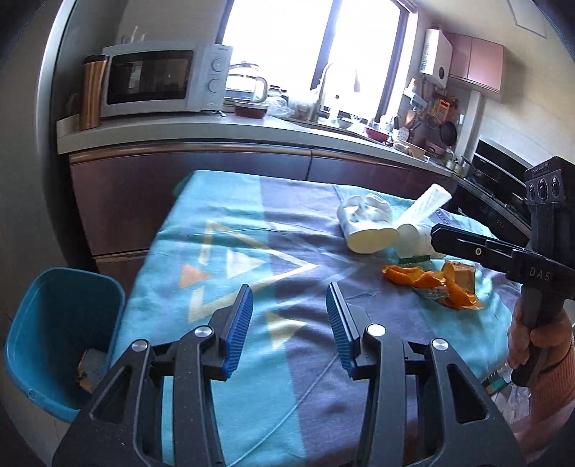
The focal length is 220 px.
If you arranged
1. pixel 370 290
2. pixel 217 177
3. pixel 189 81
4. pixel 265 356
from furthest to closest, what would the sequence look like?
pixel 189 81 → pixel 217 177 → pixel 370 290 → pixel 265 356

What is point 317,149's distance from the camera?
2.245 ft

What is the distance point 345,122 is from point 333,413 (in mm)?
1482

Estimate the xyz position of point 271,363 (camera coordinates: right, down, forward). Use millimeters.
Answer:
(-13, 96, 143)

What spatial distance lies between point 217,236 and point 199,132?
0.365 m

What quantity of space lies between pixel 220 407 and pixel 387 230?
0.274 m

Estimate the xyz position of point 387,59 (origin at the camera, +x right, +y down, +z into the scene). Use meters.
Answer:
(0.818, -1.439, 1.280)

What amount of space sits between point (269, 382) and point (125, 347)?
0.363 ft

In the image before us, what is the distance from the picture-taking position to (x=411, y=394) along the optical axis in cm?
12.7

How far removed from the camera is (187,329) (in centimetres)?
14.6

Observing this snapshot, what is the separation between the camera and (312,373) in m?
0.142

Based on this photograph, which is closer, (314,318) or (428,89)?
(314,318)

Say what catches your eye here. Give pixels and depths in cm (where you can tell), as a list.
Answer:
- blue bin (61,334)
- flat white wrapper (428,205): 29.9 cm
- microwave (162,81): 47.0 cm
- small green wrapper (415,259): 27.8 cm
- brown package (462,275): 26.2 cm
- copper tumbler (92,92)

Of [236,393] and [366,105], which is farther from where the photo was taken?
[366,105]

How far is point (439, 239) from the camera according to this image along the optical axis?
0.137 metres

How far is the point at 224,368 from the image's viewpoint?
0.064 m

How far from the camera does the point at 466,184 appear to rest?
1.240 meters

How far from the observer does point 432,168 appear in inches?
44.14
